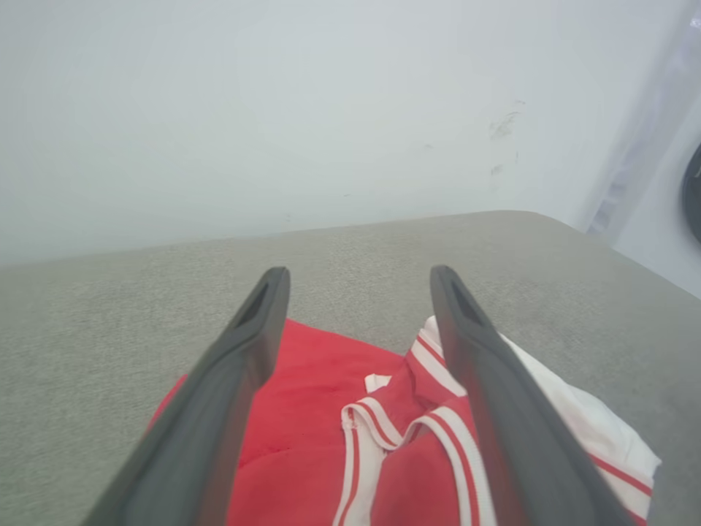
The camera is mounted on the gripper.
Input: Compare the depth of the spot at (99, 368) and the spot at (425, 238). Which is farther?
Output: spot at (425, 238)
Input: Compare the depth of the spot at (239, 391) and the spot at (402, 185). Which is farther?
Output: spot at (402, 185)
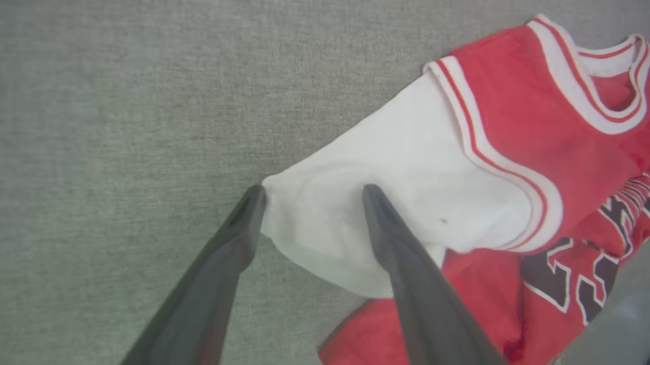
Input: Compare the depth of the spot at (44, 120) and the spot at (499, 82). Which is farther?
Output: spot at (499, 82)
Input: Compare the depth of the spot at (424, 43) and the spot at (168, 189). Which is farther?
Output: spot at (424, 43)
